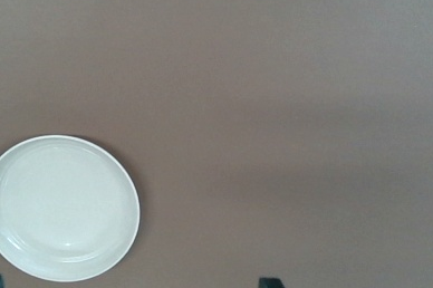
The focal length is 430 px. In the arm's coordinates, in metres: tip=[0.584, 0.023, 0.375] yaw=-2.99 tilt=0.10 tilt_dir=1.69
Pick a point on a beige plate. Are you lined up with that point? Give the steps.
Beige plate: pixel (60, 208)
Going straight down, the gripper lands at: (152, 112)
Error right in the picture ≈ -0.121 m
Error up in the picture ≈ -0.124 m
Picture right, in the arm's axes = (cos(yaw), sin(yaw)) = (cos(-2.99), sin(-2.99)) = (-0.989, -0.151)
Picture up, in the arm's axes = (-sin(yaw), cos(yaw)) = (0.151, -0.989)
Move = error right × picture right + error up × picture up = -0.121 × (-0.989, -0.151) + (-0.124) × (0.151, -0.989) = (0.101, 0.141) m
New position = tip + move = (0.584, 0.023) + (0.101, 0.141) = (0.685, 0.164) m
Length of the move = √(0.101² + 0.141²) = 0.173 m
Lined up (within 0.02 m)? 0.173 ≥ 0.02, so no
